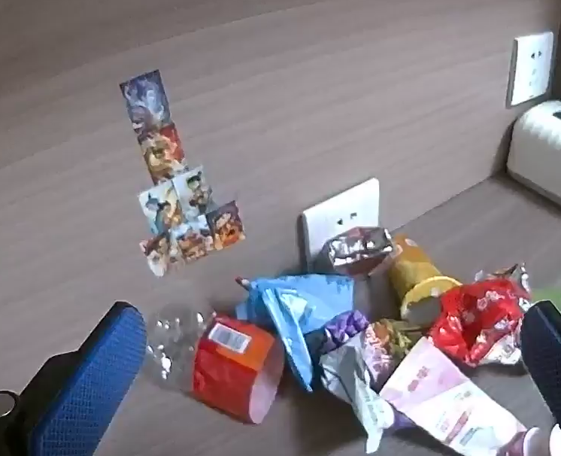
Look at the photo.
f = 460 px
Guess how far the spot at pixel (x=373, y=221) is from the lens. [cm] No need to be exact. Around 46 centimetres.
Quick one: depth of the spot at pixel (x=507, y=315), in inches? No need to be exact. Estimated at 12 inches.
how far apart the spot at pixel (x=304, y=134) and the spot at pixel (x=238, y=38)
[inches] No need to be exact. approx 4 inches
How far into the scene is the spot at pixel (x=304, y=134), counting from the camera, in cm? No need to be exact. I'd say 38 centimetres.
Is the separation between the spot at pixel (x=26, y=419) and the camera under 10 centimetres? yes
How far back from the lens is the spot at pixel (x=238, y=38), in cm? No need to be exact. Close to 30 centimetres.
